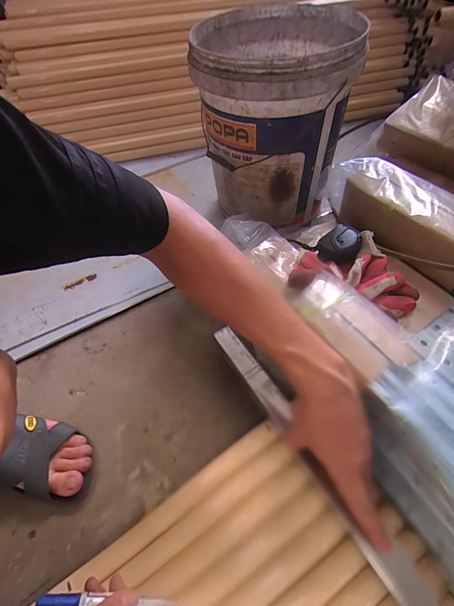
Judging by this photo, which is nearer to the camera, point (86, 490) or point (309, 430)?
point (309, 430)

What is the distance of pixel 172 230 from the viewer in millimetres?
297

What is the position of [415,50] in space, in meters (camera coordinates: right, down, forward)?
(0.587, -0.785, 0.964)

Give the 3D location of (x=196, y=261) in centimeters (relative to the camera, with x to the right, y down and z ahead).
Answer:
(-2.9, -4.0, 30.2)

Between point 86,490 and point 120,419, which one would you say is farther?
point 120,419

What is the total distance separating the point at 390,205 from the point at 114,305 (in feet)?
1.770

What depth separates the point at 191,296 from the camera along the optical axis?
340 mm

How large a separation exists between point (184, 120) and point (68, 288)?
60.2 cm

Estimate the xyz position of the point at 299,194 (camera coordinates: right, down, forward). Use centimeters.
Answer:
(15.1, -22.7, 65.3)

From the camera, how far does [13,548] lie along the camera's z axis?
42.3 centimetres

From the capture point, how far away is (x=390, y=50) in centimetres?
98.9

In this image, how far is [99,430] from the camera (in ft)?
1.653

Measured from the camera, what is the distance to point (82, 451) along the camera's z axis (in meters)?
0.469

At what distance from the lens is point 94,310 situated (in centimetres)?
63.3

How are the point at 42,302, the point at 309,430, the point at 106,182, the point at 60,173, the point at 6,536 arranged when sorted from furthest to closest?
the point at 42,302, the point at 6,536, the point at 309,430, the point at 106,182, the point at 60,173

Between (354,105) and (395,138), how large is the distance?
1.112ft

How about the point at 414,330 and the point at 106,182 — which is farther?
the point at 414,330

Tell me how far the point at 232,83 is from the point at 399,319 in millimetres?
436

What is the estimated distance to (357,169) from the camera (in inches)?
23.16

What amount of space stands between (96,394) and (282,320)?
358 millimetres

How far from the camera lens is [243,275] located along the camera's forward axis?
1.039ft

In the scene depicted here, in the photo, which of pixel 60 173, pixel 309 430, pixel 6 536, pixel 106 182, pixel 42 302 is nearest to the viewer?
pixel 60 173

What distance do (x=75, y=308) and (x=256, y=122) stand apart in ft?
1.602
